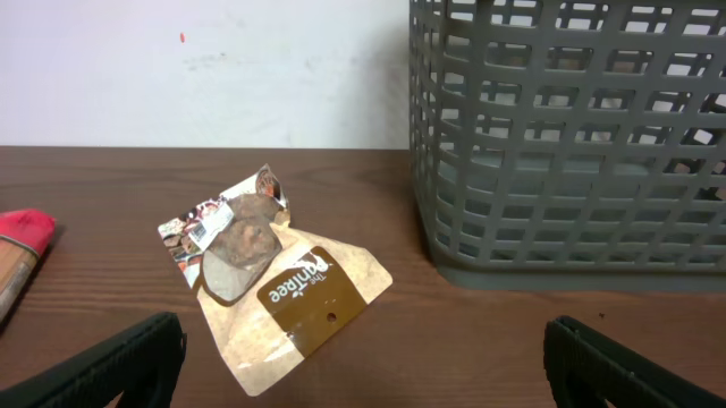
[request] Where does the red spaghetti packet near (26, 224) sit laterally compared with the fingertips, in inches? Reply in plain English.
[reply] The horizontal offset in the image from the tool tip to the red spaghetti packet near (26, 224) is 12.8 inches left.
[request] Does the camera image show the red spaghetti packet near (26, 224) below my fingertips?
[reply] No.
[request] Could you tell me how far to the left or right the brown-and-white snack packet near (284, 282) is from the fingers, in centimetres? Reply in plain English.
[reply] For the fingers to line up with the brown-and-white snack packet near (284, 282), the hand should shift 6.6 centimetres left.
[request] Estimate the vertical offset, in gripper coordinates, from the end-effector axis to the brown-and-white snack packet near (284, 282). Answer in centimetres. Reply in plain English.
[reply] The gripper's vertical error to the brown-and-white snack packet near (284, 282), expressed in its own frame, is 11.6 centimetres down.
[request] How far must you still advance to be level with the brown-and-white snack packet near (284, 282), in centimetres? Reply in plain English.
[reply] The approach-axis offset between the TCP and the brown-and-white snack packet near (284, 282) is 16.9 centimetres.
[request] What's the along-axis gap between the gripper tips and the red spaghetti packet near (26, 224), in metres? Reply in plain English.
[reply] Looking down the gripper's axis, the fingertips are behind the red spaghetti packet near (26, 224) by 0.234 metres.
